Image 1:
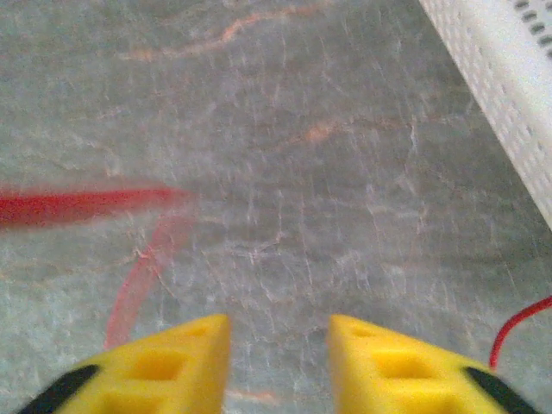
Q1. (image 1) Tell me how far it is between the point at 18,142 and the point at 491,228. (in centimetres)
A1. 37 cm

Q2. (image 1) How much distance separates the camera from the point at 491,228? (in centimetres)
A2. 19 cm

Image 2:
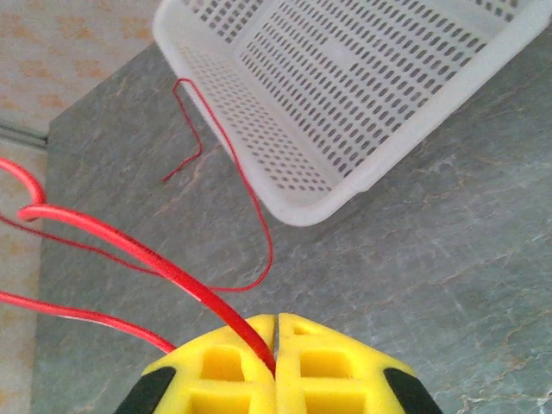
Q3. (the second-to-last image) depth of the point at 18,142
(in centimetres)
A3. 29 cm

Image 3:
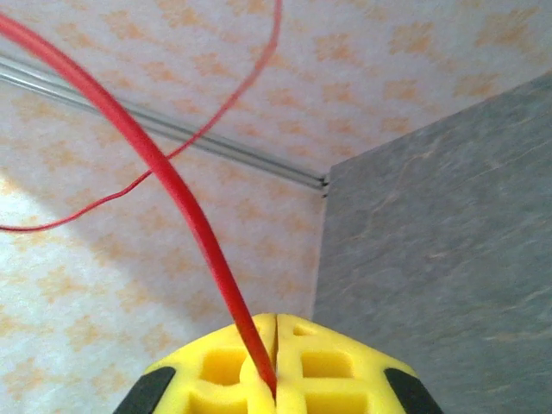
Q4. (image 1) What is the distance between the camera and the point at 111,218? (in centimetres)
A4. 25 cm

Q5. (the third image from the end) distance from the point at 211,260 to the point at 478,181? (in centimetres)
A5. 17 cm

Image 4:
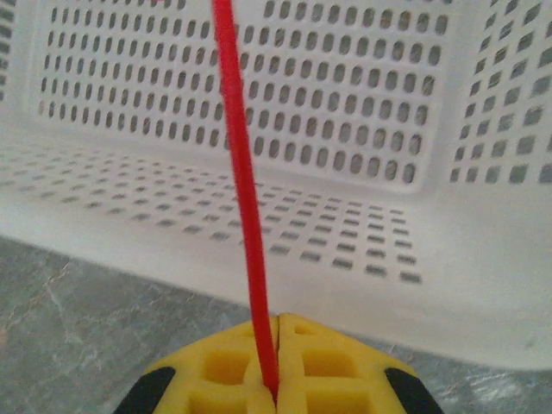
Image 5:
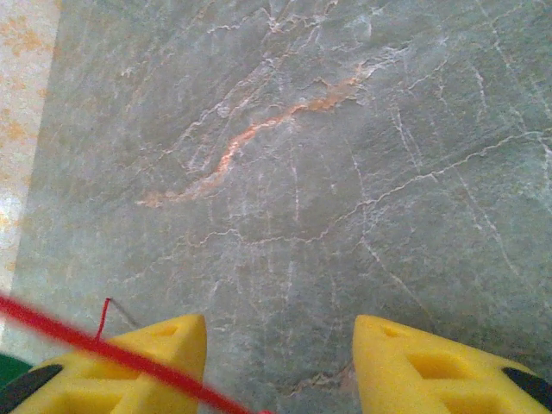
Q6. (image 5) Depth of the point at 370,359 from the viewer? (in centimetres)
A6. 8 cm

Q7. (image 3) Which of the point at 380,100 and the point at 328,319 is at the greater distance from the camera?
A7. the point at 328,319

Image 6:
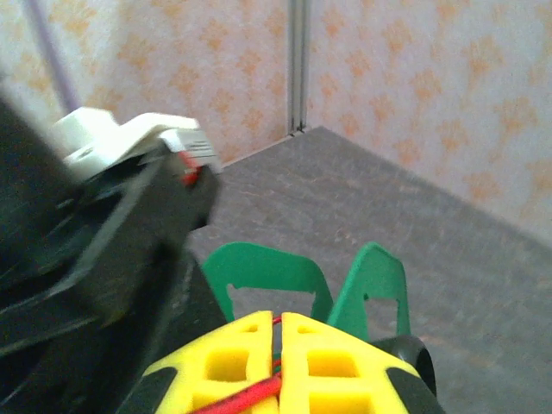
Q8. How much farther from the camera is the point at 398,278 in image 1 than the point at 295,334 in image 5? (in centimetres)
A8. 7 cm

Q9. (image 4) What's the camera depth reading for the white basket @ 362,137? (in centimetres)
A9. 19 cm

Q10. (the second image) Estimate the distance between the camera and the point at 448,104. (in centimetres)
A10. 20 cm

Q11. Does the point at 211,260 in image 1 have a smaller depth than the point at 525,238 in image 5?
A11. no

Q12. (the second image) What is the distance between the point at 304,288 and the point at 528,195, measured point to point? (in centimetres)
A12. 21 cm

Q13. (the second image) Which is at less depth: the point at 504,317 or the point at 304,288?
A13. the point at 504,317

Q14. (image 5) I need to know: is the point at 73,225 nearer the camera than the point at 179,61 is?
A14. no

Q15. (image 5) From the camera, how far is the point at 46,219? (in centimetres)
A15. 39 cm

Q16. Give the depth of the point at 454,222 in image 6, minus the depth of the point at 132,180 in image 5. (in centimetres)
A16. 29 cm

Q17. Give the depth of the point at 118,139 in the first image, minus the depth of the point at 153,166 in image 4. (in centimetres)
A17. 7 cm

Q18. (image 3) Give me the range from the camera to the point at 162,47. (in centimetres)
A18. 48 cm

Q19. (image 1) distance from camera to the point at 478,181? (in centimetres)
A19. 20 cm

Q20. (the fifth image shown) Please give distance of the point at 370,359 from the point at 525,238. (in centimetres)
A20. 5 cm

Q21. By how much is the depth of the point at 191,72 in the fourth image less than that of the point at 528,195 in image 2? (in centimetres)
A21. 5 cm

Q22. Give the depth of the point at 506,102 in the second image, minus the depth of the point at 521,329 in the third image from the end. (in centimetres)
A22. 19 cm

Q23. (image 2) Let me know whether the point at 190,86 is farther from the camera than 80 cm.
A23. no

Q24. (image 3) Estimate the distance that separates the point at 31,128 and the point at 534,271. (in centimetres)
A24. 77 cm

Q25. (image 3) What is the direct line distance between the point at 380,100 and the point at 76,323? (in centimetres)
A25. 61 cm

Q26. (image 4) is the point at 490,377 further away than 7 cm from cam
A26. yes

